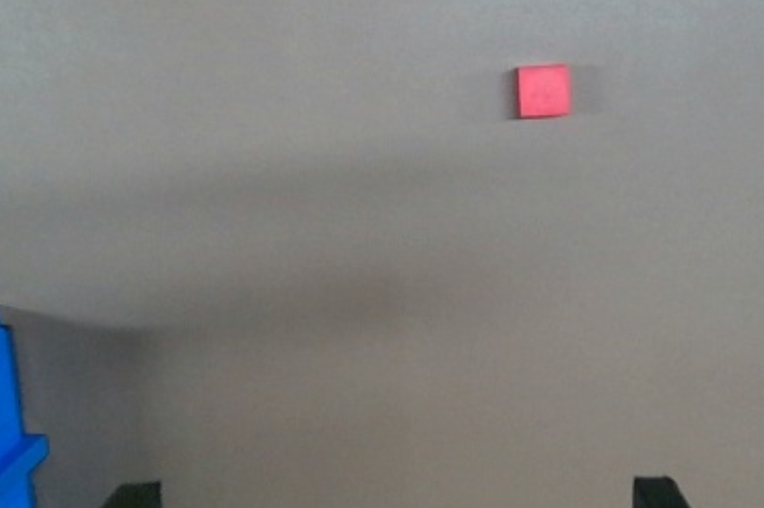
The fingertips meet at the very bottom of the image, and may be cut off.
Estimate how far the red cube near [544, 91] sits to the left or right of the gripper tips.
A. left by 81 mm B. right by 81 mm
B.
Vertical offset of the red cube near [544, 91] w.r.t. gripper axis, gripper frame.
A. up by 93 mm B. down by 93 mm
A.
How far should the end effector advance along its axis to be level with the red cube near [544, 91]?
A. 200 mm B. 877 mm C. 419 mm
C.
